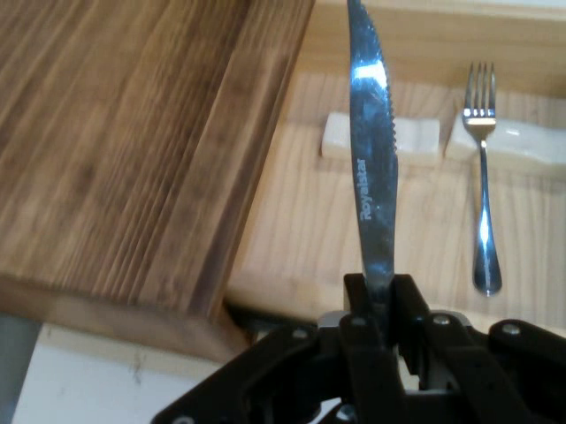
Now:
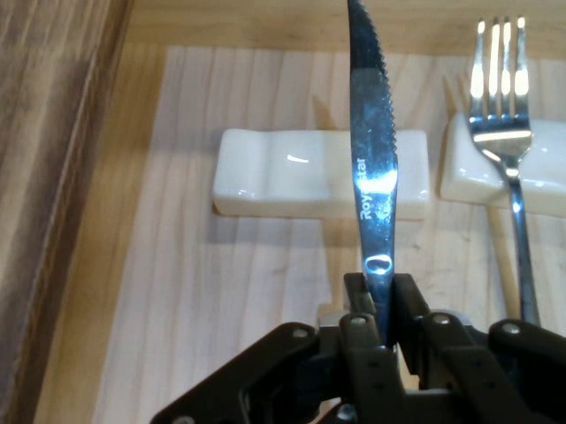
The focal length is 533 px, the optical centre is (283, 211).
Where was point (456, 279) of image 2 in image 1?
[449, 197]
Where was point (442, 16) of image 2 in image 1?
[454, 64]
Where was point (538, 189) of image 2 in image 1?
[496, 152]
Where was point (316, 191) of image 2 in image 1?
hidden
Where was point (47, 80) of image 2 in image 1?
[269, 64]
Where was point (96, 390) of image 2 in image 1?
[251, 233]
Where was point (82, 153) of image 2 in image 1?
[282, 94]
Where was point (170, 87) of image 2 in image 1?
[299, 92]
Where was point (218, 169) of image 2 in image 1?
[325, 130]
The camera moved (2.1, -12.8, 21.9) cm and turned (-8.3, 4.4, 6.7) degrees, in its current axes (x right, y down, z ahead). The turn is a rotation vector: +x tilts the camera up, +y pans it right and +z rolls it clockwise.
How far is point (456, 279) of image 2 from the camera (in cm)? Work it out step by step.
Match in image 1: (449, 197)
Lens distortion: small
With the camera's turn undone = (449, 197) rotated by (8.3, -4.4, -6.7) degrees = (400, 103)
Shift in y = 103 - 279 = -176 px
Pixels from centre = 103 - 211 = -108 px
Depth = (focal length × move down - pixels from centre × move ahead) / shift = (533 × (-12.8) - (-108) × 21.9) / (-176) = (-6822.4 - (-2365.2)) / (-176) = -4457.2 / (-176) = 25.3 cm
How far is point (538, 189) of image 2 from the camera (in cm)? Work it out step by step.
Match in image 1: (496, 152)
Lens distortion: small
With the camera's turn undone = (496, 152) rotated by (8.3, -4.4, -6.7) degrees = (443, 52)
Shift in y = 52 - 189 = -137 px
Pixels from centre = 52 - 211 = -159 px
Depth = (focal length × move down - pixels from centre × move ahead) / shift = (533 × (-12.8) - (-159) × 21.9) / (-137) = (-6822.4 - (-3482.1)) / (-137) = -3340.3 / (-137) = 24.4 cm
